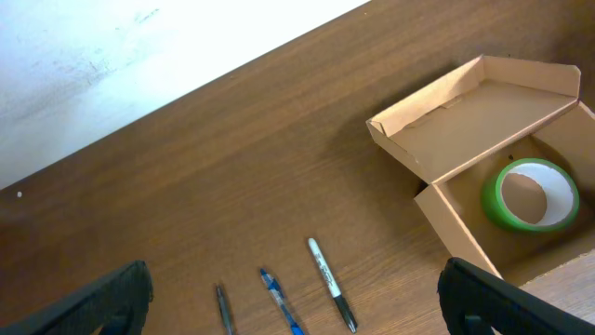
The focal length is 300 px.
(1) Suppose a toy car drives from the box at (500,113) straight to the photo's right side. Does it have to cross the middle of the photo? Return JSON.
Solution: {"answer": "no"}
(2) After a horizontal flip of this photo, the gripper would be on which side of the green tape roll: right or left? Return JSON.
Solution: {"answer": "right"}
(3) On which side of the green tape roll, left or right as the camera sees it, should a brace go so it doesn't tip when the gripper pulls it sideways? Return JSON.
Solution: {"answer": "left"}
